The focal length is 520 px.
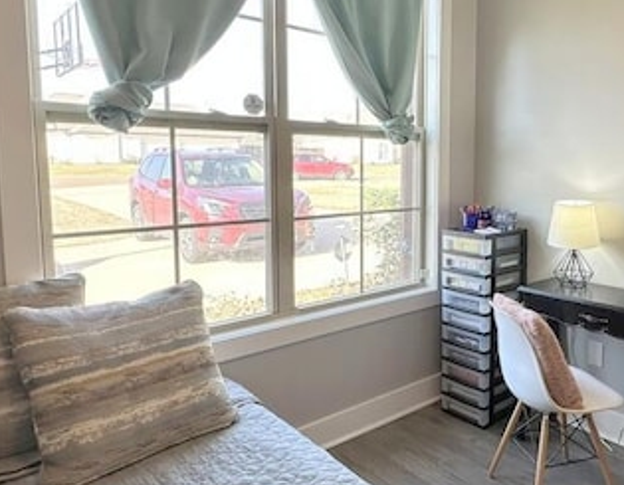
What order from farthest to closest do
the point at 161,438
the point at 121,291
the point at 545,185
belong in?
1. the point at 545,185
2. the point at 121,291
3. the point at 161,438

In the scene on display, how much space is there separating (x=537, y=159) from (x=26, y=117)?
2195 mm

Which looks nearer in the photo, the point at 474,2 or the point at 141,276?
the point at 141,276

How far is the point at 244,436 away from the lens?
161cm

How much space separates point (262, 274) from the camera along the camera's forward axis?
241cm

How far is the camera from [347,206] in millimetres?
2627

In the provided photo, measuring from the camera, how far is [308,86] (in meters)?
2.41

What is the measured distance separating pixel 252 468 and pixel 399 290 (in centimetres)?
156

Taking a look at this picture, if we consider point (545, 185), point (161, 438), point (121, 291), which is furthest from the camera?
point (545, 185)

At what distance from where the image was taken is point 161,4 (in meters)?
1.94

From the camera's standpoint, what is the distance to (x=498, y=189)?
284 centimetres

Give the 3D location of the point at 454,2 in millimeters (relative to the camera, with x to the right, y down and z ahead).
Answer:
(802, -1337, 2731)

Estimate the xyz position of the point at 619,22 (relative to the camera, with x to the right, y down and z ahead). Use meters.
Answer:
(1.43, -1.03, 2.14)

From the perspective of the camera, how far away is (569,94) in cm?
239

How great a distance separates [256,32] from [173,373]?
4.59 ft

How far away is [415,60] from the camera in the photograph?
8.67ft

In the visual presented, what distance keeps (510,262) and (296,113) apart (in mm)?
1328

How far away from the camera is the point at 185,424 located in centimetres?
162

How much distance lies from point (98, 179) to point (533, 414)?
7.41 feet

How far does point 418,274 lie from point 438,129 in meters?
0.82

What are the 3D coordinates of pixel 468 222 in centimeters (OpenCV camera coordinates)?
(87, -11, 275)

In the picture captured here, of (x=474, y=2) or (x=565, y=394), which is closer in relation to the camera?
(x=565, y=394)
